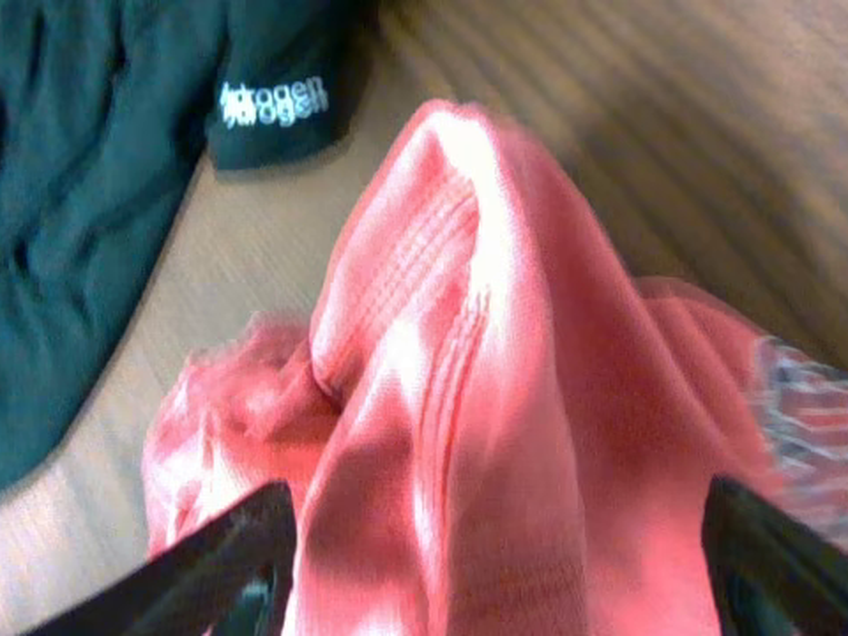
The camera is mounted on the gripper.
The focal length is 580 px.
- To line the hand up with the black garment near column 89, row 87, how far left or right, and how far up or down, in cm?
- left: 20.5 centimeters / up: 5.7 centimeters
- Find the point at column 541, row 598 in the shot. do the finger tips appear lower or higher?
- higher
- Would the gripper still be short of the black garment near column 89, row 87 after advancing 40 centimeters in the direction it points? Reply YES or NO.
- NO
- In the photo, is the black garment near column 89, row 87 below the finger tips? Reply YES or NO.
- NO
